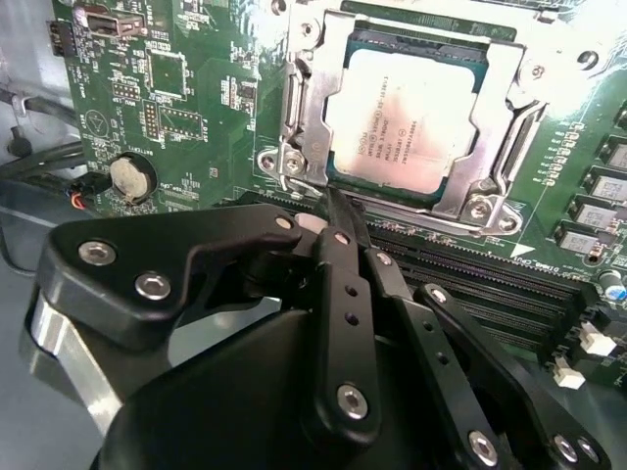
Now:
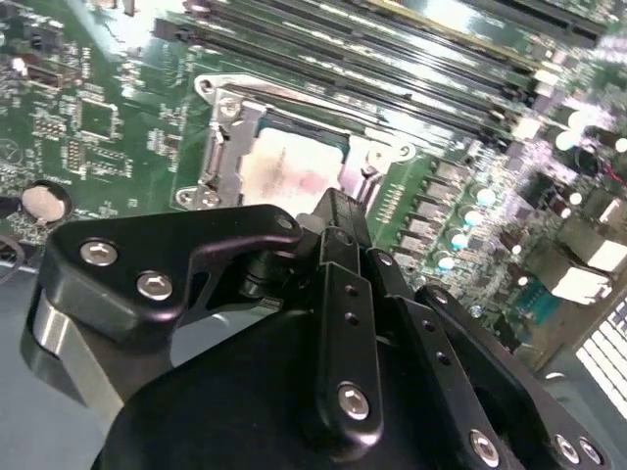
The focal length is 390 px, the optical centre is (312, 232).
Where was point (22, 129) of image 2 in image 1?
[104, 97]
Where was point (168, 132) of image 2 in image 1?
[242, 79]
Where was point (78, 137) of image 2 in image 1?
[153, 99]
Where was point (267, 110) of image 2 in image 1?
[359, 24]
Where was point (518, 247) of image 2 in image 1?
out of view
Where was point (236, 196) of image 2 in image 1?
[325, 154]
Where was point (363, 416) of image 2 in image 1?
on the gripper
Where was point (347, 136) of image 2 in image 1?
[484, 47]
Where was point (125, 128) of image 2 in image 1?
[196, 81]
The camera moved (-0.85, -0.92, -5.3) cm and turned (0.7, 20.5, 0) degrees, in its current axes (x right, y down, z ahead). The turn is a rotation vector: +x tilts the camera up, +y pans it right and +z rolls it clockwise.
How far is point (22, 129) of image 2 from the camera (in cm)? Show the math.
In image 1: (104, 97)
Lens distortion: small
With the camera's turn undone = (104, 97) rotated by (-0.7, -20.5, 0) degrees = (-128, 59)
Shift in x = -128 - 22 = -150 px
Pixels from centre = -128 - 312 = -440 px
Depth = (focal length · move right - pixels from centre · move ahead) / shift = (390 · (-0.85) - (-440) · (-5.3)) / (-150) = (-331.5 - 2332) / (-150) = -2663.5 / (-150) = 17.8 cm
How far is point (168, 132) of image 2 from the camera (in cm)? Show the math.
In image 1: (242, 79)
Lens distortion: small
With the camera's turn undone = (242, 79) rotated by (-0.7, -20.5, 0) degrees = (82, 63)
Shift in x = 82 - 168 = -86 px
Pixels from centre = 82 - 312 = -230 px
Depth = (focal length · move right - pixels from centre · move ahead) / shift = (390 · (-0.85) - (-230) · (-5.3)) / (-86) = (-331.5 - 1219) / (-86) = -1550.5 / (-86) = 18.0 cm
